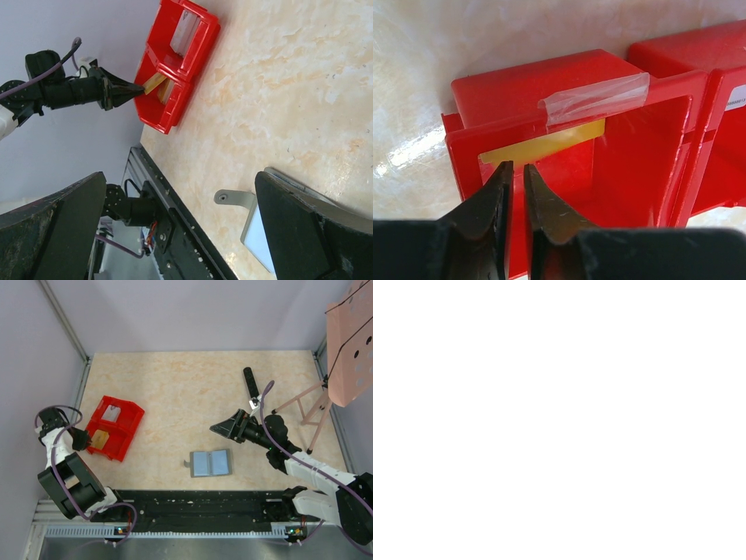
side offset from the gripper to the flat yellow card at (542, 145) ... 2 cm to the right.
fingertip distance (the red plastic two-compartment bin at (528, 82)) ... 5 cm.
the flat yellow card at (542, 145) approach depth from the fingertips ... 4 cm.
